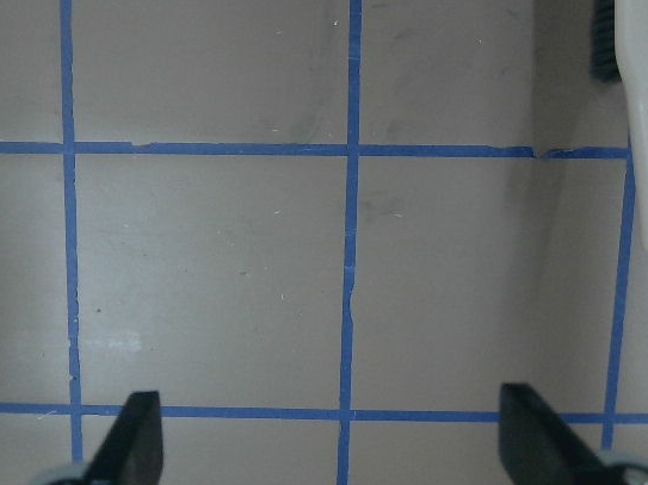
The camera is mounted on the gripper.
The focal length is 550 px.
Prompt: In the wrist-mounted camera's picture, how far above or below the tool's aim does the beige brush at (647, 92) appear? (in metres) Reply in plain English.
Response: It's 0.112 metres up.

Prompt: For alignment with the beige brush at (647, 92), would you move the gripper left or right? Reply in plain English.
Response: The beige brush at (647, 92)? right.

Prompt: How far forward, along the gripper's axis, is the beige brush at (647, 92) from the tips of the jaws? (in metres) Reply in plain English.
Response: Approx. 0.266 metres.

